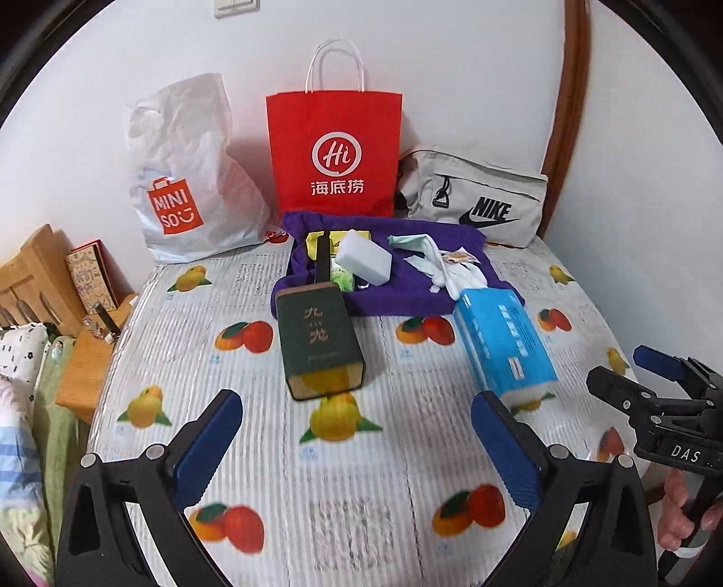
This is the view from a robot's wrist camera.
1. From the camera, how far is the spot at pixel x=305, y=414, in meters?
Somewhere near 0.288 meters.
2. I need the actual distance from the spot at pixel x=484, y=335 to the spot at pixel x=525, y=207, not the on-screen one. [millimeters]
They're about 385 millimeters apart.
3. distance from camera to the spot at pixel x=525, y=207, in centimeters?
About 49.1 centimeters from the camera.
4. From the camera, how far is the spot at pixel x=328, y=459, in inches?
I'd estimate 9.9 inches.
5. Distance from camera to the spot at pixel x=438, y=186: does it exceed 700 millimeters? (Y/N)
N.
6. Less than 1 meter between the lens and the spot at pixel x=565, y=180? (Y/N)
Y.
